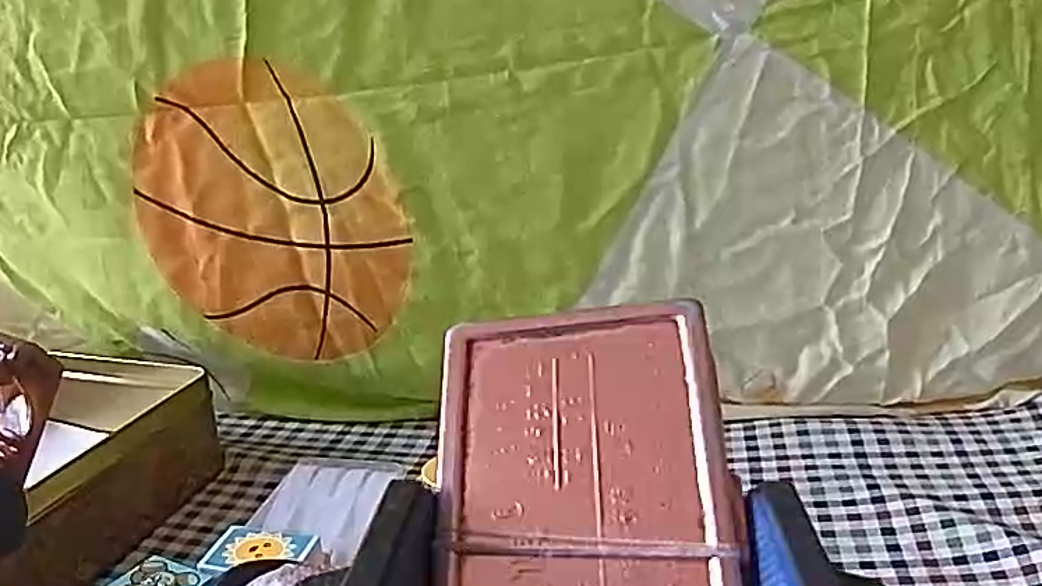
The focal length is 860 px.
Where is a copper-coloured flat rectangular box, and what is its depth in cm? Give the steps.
Location: (590, 578)
Edges: (440, 558), (746, 543)
Size in pixels = √((746 - 440)² + (558 - 543)²) = 306 px
True size ≈ 4.1 cm
Depth = focal length × true size / size in pixels = 860 × 4.1 / 306 = 11.5 cm
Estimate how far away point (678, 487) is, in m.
0.114
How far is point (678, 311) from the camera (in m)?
0.133
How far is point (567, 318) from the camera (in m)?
0.134
